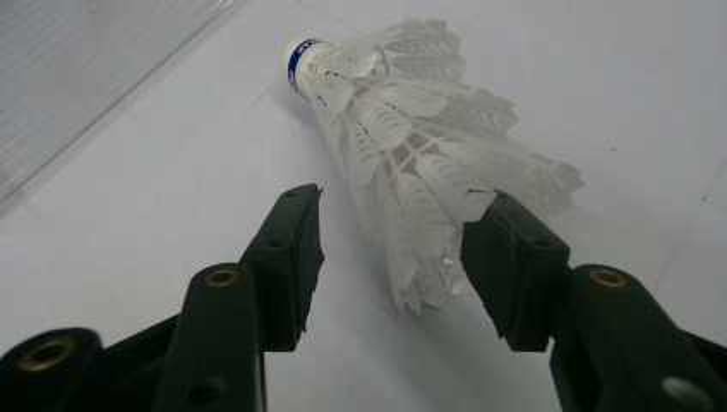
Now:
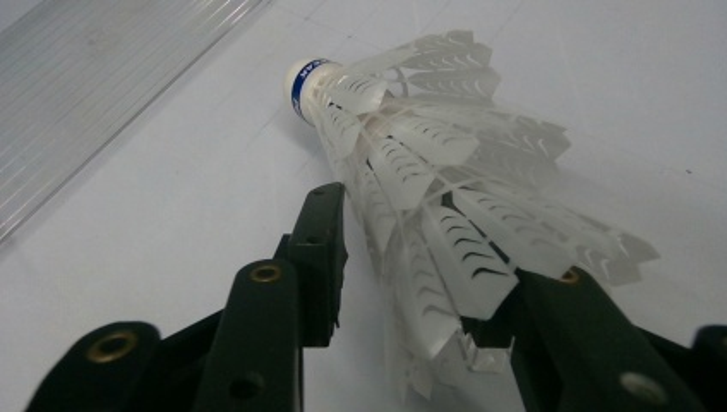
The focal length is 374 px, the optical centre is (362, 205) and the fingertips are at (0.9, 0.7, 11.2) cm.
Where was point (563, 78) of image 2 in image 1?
[519, 67]
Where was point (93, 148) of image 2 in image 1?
[97, 112]
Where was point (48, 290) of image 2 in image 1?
[57, 239]
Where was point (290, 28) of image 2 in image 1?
[284, 10]
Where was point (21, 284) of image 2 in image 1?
[31, 232]
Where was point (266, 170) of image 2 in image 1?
[262, 136]
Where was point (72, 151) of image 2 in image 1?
[77, 114]
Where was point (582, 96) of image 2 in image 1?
[533, 84]
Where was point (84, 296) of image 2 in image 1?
[90, 245]
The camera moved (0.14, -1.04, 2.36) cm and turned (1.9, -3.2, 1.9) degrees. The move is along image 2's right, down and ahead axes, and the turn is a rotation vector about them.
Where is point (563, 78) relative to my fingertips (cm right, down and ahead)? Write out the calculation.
In image 1: (519, 67)
Lens distortion: small
Corrected for the turn = (519, 67) rotated by (-1.9, 3.2, -1.9) degrees = (538, 72)
Parallax in x = 538 − 563 = -25 px
Pixels from centre = 538 − 362 = 176 px
Depth = (focal length × move right − pixels from centre × move ahead) / parallax = (374 × 0.14 − 176 × 2.36) / (-25) = (52.36 − 415.36) / (-25) = -363 / (-25) = 14.5 cm
Right of the camera = (x − centre x) × depth / focal length = (563 − 362) × 14.5 / 374 = 7.8 cm
Down from the camera = (y − centre y) × depth / focal length = (78 − 205) × 14.5 / 374 = -4.9 cm
From the fingertips = (right, down, depth) − fingertips = (7.8, -4.9, 14.5) − (0.9, 0.7, 11.2) = (6.9, -5.6, 3.3) cm
Between the fingers? no
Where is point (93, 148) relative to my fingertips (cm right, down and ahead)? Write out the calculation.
In image 1: (97, 112)
Lens distortion: small
Corrected for the turn = (97, 112) rotated by (-1.9, 3.2, -1.9) degrees = (126, 136)
Parallax in x = 126 − 93 = 33 px
Pixels from centre = 126 − 362 = -236 px
Depth = (focal length × move right − pixels from centre × move ahead) / parallax = (374 × 0.14 − (-236) × 2.36) / 33 = (52.36 − (-556.96)) / 33 = 609.32 / 33 = 18.5 cm
Right of the camera ≈ -13.5 cm
Down from the camera ≈ -2.9 cm
From the fingertips = (right, down, depth) − fingertips = (-13.5, -2.9, 18.5) − (0.9, 0.7, 11.2) = (-14.4, -3.6, 7.3) cm
Between the fingers? no
